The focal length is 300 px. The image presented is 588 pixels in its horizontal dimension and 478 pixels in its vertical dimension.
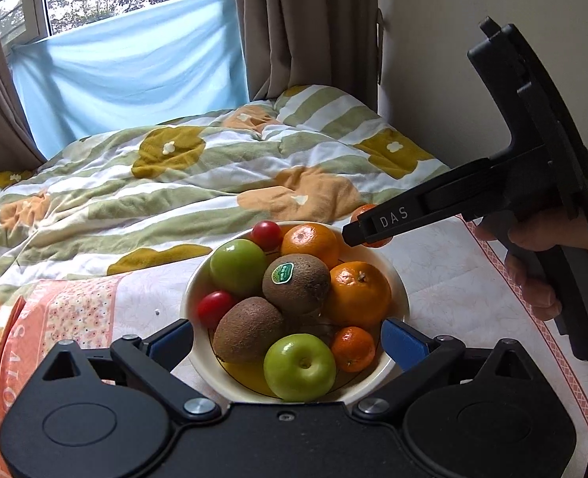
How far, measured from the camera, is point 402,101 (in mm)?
1124

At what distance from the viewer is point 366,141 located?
0.90 meters

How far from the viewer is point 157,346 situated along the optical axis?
99 mm

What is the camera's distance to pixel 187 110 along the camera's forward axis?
1278mm

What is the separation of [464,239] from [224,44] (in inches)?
52.33

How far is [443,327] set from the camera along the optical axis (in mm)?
255

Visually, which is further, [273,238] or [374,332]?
[273,238]

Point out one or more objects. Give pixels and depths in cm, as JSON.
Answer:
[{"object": "green apple", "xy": [299, 367], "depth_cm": 18.6}]

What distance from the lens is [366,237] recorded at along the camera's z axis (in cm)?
17.4

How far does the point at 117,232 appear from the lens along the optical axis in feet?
2.14

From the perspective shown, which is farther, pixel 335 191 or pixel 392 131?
pixel 392 131

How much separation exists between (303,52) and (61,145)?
1.27 metres

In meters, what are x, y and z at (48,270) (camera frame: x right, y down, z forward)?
(-0.643, 0.072, 0.572)

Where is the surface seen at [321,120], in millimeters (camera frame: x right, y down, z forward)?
(99, -419, 983)

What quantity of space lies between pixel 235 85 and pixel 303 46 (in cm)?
44.4

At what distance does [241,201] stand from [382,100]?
3.264 ft

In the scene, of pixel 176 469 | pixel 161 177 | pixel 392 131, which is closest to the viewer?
pixel 176 469

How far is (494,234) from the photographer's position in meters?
0.14
